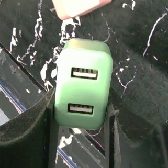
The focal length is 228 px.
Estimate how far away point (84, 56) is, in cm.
11.0
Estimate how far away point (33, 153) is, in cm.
8.2
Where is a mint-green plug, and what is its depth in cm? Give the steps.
Position in the image: (83, 89)
Edges: (56, 80), (109, 87)
Size in the image = sqrt((109 - 56)^2 + (87 - 80)^2) = 53 px
True size ≈ 2.7 cm
Depth = focal length * true size / size in the image = 228 * 2.7 / 53 = 11.6 cm
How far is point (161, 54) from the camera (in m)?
0.18
